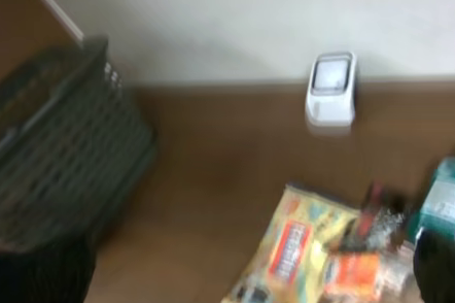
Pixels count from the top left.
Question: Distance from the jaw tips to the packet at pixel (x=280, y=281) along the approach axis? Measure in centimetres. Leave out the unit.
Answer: 25.4

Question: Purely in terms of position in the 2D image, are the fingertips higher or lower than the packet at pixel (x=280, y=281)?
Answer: higher

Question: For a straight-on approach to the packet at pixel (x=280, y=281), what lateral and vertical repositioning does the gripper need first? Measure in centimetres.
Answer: 3.5 right and 31.7 down

